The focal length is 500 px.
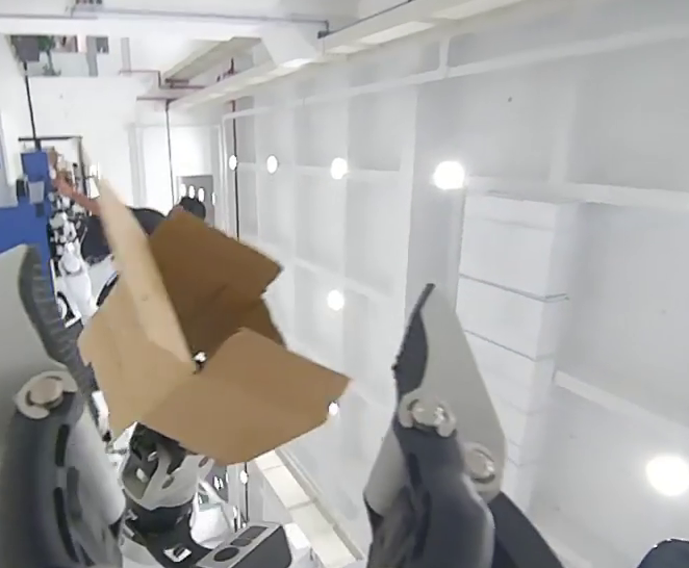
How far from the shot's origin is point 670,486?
4.736 metres

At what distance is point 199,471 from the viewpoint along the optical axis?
373 millimetres

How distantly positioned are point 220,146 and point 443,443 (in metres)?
9.027

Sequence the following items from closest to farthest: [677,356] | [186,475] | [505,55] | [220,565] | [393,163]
[220,565], [186,475], [677,356], [505,55], [393,163]

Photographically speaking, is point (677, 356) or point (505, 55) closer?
point (677, 356)

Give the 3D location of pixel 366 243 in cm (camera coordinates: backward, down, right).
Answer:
(-701.8, -54.3, 29.2)

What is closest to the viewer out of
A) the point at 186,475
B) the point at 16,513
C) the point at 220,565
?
the point at 16,513

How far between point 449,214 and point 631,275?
2166 mm

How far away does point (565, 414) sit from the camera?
5.396 metres

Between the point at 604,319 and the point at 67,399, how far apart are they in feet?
18.645

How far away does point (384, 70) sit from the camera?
270.28 inches

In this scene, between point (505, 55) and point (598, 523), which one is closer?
point (598, 523)

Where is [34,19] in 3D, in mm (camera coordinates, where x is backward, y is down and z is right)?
(-5051, -3051, -3469)

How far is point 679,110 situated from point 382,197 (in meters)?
3.141

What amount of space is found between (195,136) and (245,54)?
5.448 ft

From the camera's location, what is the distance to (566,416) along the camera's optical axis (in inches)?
211.87

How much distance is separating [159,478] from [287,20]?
7.591 metres

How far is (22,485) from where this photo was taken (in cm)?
6.7

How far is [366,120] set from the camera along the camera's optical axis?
7069 millimetres

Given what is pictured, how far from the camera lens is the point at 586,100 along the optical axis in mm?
5302

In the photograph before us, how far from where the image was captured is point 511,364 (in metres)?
5.558

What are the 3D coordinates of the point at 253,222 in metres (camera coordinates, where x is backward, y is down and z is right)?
(-8.807, -1.103, -1.603)

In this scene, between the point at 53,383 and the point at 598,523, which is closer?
the point at 53,383
